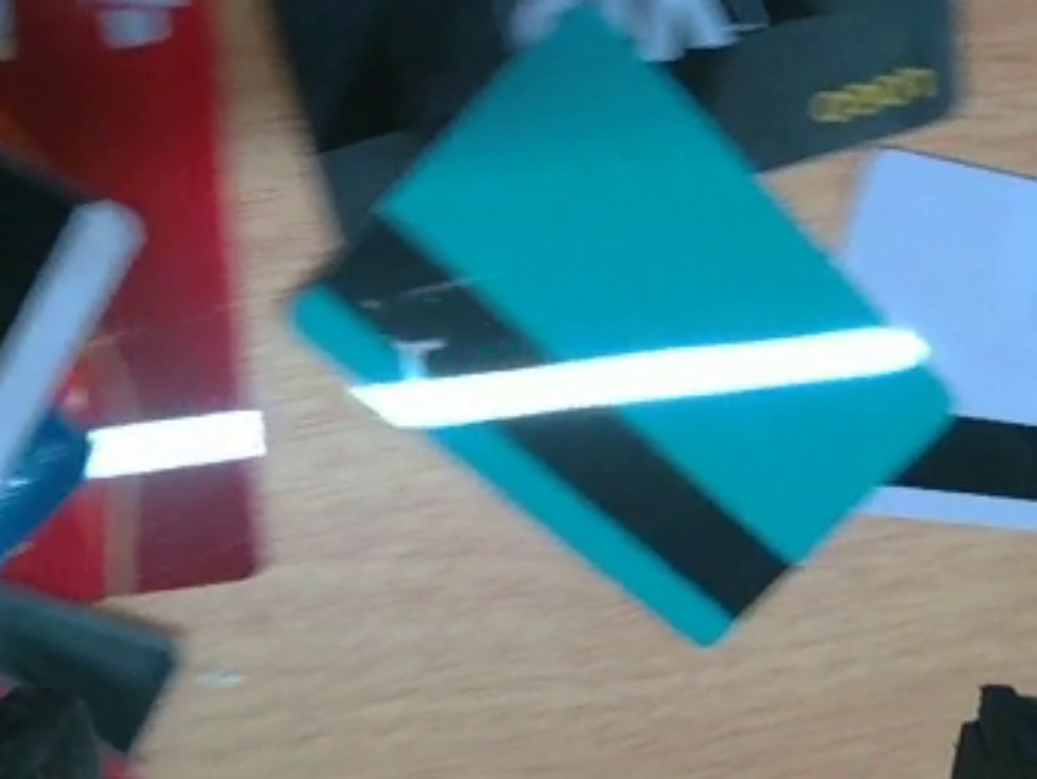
Is the teal card at pixel (576,299) small enough across to fit between gripper fingers set to 10 cm? Yes or no?
Answer: Yes
Imagine someone sliding the red card at pixel (34,19) over to the teal card at pixel (576,299). Right or left, in the image?
Answer: Right
With respect to the image's vertical axis, is the teal card at pixel (576,299) displaced down or up from the red card at pixel (34,19)?
Answer: Down
